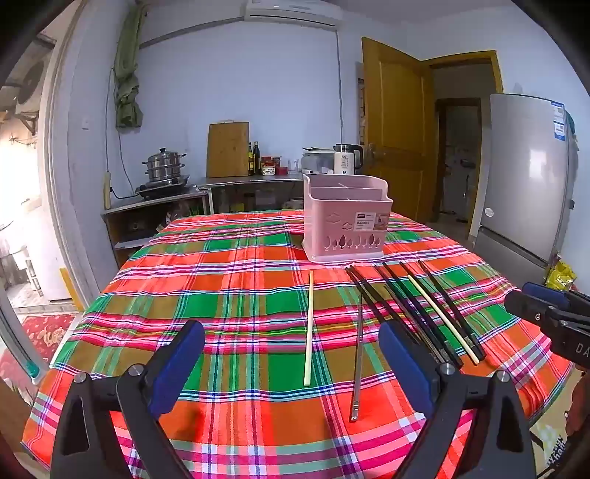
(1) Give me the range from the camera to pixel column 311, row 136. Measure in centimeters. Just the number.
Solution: 168.6
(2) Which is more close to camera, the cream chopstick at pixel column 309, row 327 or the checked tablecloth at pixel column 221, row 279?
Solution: cream chopstick
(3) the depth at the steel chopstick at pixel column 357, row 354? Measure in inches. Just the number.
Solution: 8.1
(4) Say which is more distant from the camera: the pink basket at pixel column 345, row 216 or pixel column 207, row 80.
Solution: pixel column 207, row 80
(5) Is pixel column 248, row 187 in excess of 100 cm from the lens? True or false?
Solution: true
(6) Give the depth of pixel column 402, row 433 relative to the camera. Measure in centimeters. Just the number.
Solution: 12.3
